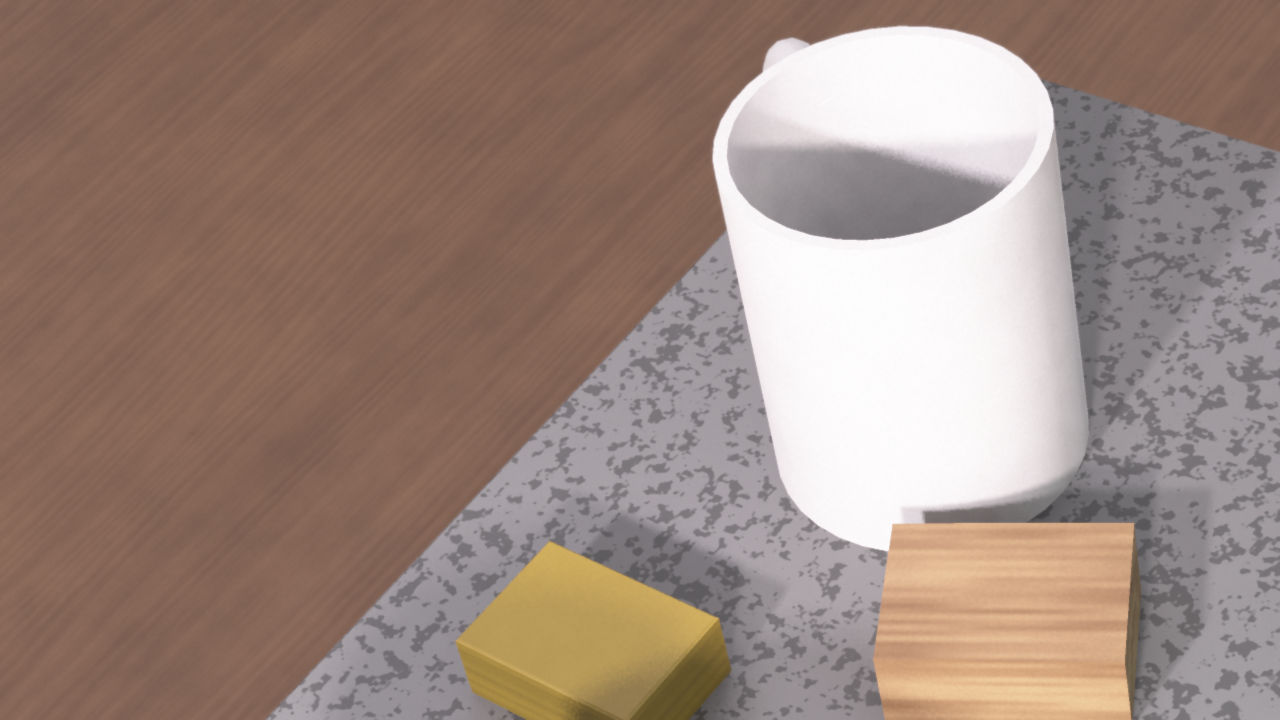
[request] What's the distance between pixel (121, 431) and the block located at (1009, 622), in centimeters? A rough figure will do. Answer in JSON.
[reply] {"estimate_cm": 140}
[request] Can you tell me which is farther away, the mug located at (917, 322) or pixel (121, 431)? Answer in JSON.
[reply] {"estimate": "pixel (121, 431)"}
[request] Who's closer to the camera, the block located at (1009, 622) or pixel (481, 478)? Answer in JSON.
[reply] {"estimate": "block located at (1009, 622)"}
